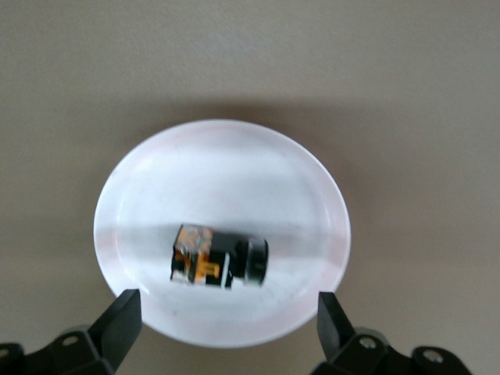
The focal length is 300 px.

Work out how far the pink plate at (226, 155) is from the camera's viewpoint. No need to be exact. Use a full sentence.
The pink plate at (226, 155) appears at a camera distance of 21 cm.
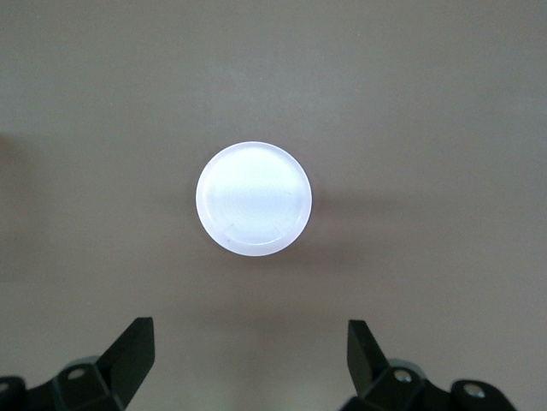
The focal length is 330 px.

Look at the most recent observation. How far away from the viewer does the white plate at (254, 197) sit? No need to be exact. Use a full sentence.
The white plate at (254, 197) sits 54 cm from the camera.
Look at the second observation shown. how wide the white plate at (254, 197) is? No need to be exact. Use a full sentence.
Side to side, the width of the white plate at (254, 197) is about 19 cm.
